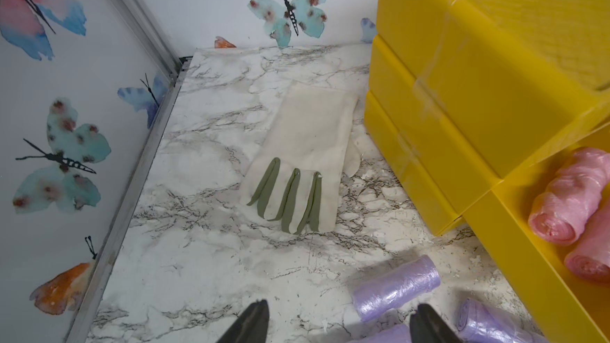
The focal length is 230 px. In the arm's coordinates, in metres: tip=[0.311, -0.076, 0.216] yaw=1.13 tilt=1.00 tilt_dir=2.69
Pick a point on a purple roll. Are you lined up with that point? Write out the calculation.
Purple roll: at (414, 279)
Where the gripper would land, going straight down: (335, 320)
Gap right in the picture ≈ 0.089 m
Gap up in the picture ≈ 0.037 m
Picture right, in the arm's axes = (cos(yaw), sin(yaw)) = (cos(1.13), sin(1.13)) = (0.427, 0.904)
Picture up, in the arm's axes = (-sin(yaw), cos(yaw)) = (-0.904, 0.427)
Move = gap right × picture right + gap up × picture up = 0.089 × (0.427, 0.904) + 0.037 × (-0.904, 0.427) = (0.005, 0.096) m
Goal = tip + move = (0.311, -0.076) + (0.005, 0.096) = (0.316, 0.020) m
Length of the move = √(0.005² + 0.096²) = 0.096 m
Lined up (within 0.02 m)? 0.096 ≥ 0.02, so no
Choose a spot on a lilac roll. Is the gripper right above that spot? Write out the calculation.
Lilac roll: at (485, 325)
Where the gripper would land, going straight down: (335, 320)
Gap right in the picture ≈ 0.156 m
Gap up in the picture ≈ -0.005 m
Picture right, in the arm's axes = (cos(yaw), sin(yaw)) = (cos(1.13), sin(1.13)) = (0.427, 0.904)
Picture up, in the arm's axes = (-sin(yaw), cos(yaw)) = (-0.904, 0.427)
Move = gap right × picture right + gap up × picture up = 0.156 × (0.427, 0.904) + (-0.005) × (-0.904, 0.427) = (0.071, 0.139) m
Goal = tip + move = (0.311, -0.076) + (0.071, 0.139) = (0.382, 0.063) m
Length of the move = √(0.071² + 0.139²) = 0.156 m
Lined up (within 0.02 m)? 0.156 ≥ 0.02, so no
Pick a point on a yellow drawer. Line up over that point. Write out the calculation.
Yellow drawer: at (571, 301)
Where the gripper would land, going straight down: (335, 320)
Gap right in the picture ≈ 0.171 m
Gap up in the picture ≈ 0.009 m
Picture right, in the arm's axes = (cos(yaw), sin(yaw)) = (cos(1.13), sin(1.13)) = (0.427, 0.904)
Picture up, in the arm's axes = (-sin(yaw), cos(yaw)) = (-0.904, 0.427)
Move = gap right × picture right + gap up × picture up = 0.171 × (0.427, 0.904) + 0.009 × (-0.904, 0.427) = (0.065, 0.158) m
Goal = tip + move = (0.311, -0.076) + (0.065, 0.158) = (0.376, 0.082) m
Length of the move = √(0.065² + 0.158²) = 0.171 m
Lined up already (within 0.02 m)? 0.171 ≥ 0.02, so no
